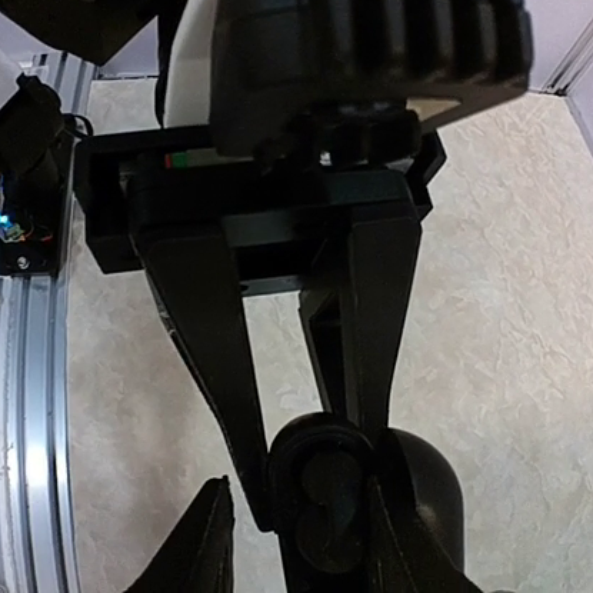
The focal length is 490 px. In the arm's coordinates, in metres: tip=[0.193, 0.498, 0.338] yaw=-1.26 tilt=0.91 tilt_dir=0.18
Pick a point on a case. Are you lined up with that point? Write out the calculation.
Case: at (326, 507)
Spot straight below the gripper: (297, 499)
Gap right in the picture: about 0.006 m
Gap up in the picture: about -0.002 m
Picture right, in the arm's axes = (cos(yaw), sin(yaw)) = (cos(-1.26), sin(-1.26)) = (0.306, -0.952)
Picture up, in the arm's axes = (-sin(yaw), cos(yaw)) = (0.952, 0.306)
Move = gap right * picture right + gap up * picture up = 0.006 * (0.306, -0.952) + (-0.002) * (0.952, 0.306) = (0.000, -0.006) m
Target = tip + move = (0.193, 0.498) + (0.000, -0.006) = (0.193, 0.492) m
Distance to move = sqrt(0.000^2 + (-0.006)^2) = 0.006 m
Lined up (within 0.02 m)? 0.006 < 0.02, so yes
